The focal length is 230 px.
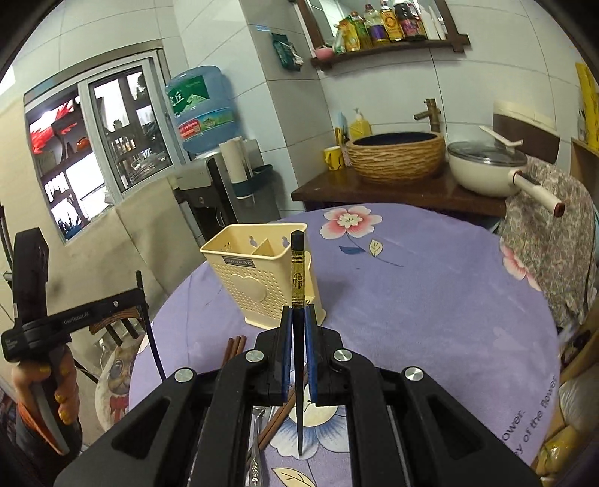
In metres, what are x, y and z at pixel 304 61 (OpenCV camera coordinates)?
(0.028, -0.941, 0.843)

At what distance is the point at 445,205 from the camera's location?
56.3cm

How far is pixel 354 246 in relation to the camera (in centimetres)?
47.7

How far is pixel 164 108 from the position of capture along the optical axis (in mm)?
856

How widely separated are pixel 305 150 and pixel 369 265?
0.731 metres

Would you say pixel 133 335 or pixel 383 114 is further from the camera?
pixel 383 114

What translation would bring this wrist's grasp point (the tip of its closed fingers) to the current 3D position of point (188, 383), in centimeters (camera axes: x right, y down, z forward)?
(-3.7, 0.5, -7.0)

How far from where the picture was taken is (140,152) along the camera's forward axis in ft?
2.929

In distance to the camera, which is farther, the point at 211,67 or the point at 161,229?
the point at 161,229

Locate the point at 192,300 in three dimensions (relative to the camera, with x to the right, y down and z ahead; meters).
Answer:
(-0.238, 0.107, 0.469)

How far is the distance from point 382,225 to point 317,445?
1.526 feet

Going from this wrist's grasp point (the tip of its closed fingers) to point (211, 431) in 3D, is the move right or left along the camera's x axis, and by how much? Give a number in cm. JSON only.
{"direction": "left", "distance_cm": 2.3}

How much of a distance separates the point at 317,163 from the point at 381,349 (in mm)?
943

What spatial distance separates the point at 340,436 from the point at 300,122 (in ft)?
3.476

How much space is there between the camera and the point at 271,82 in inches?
28.95

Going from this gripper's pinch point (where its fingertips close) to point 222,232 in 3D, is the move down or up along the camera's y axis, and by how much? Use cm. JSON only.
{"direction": "up", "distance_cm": 6.7}

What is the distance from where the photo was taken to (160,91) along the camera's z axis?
801mm

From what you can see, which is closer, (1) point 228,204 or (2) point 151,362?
(2) point 151,362

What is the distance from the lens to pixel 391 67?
0.726 m

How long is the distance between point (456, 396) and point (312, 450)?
6.62 inches

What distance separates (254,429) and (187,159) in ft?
3.973

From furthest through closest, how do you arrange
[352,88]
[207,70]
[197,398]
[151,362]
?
[352,88] > [207,70] > [151,362] > [197,398]

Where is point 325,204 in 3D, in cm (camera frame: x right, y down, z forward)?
(10.4, -19.1, 89.7)

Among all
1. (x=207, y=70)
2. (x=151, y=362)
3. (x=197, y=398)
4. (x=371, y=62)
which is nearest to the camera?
(x=197, y=398)

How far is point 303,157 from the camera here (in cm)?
95.7

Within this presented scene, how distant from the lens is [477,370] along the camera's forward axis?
0.598 feet

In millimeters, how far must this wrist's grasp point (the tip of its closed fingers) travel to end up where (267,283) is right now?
144
